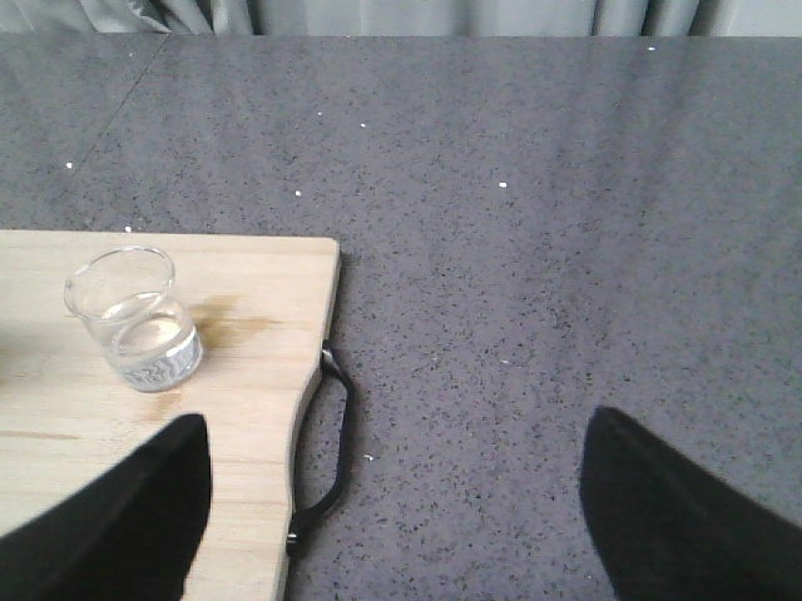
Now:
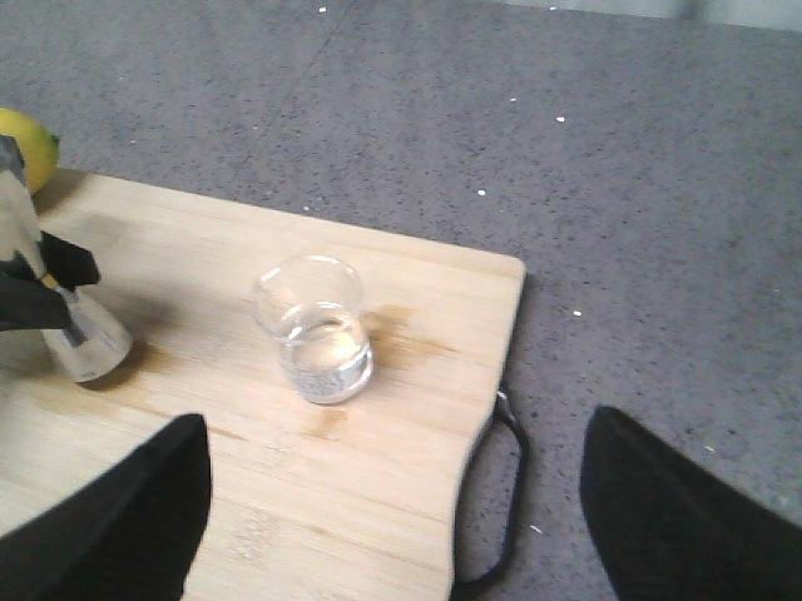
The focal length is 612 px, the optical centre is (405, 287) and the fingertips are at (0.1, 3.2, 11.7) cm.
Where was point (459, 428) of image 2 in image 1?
[288, 384]
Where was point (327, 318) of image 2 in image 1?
[151, 313]
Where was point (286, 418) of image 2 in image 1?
[120, 411]
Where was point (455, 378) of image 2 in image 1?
[282, 345]
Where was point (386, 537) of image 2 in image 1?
[227, 488]
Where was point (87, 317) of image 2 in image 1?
out of view
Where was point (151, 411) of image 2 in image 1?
out of view
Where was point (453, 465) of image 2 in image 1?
[285, 415]
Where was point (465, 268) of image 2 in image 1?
[284, 253]
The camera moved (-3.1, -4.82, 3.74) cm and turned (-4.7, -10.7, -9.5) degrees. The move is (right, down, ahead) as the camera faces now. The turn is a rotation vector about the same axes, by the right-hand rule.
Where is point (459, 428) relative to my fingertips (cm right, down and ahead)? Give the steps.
Match in image 1: (288, 384)
Lens distortion: small
With the camera's turn undone = (288, 384) rotated by (4.7, 10.7, 9.5) degrees = (394, 321)
Shift in y = 321 - 428 = -107 px
Pixels from centre = 321 - 287 = 34 px
Depth = (focal length × move down - pixels from centre × move ahead) / shift = (612 × (-4.82) - 34 × 3.74) / (-107) = (-2949.84 - 127.16) / (-107) = -3077 / (-107) = 28.8 cm
Right of the camera = (x - centre x) × depth / focal length = (459 - 405) × 28.8 / 612 = 2.5 cm
Down from the camera = (y - centre y) × depth / focal length = (428 - 287) × 28.8 / 612 = 6.6 cm
From the fingertips = (right, down, depth) - fingertips = (2.5, 6.6, 28.8) - (0.1, 3.2, 11.7) = (2.4, 3.4, 17.1) cm
Is that point where the fingertips would close? no
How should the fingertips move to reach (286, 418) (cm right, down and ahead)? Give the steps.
Match in image 1: (120, 411)
Lens distortion: small
With the camera's turn undone = (120, 411) rotated by (4.7, 10.7, 9.5) degrees = (240, 317)
Shift in y = 317 - 418 = -101 px
Pixels from centre = 317 - 287 = 30 px
Depth = (focal length × move down - pixels from centre × move ahead) / shift = (612 × (-4.82) - 30 × 3.74) / (-101) = (-2949.84 - 112.2) / (-101) = -3062.04 / (-101) = 30.3 cm
Right of the camera = (x - centre x) × depth / focal length = (286 - 405) × 30.3 / 612 = -5.9 cm
Down from the camera = (y - centre y) × depth / focal length = (418 - 287) × 30.3 / 612 = 6.5 cm
From the fingertips = (right, down, depth) - fingertips = (-5.9, 6.5, 30.3) - (0.1, 3.2, 11.7) = (-6.0, 3.3, 18.6) cm
Is that point where the fingertips would close? no
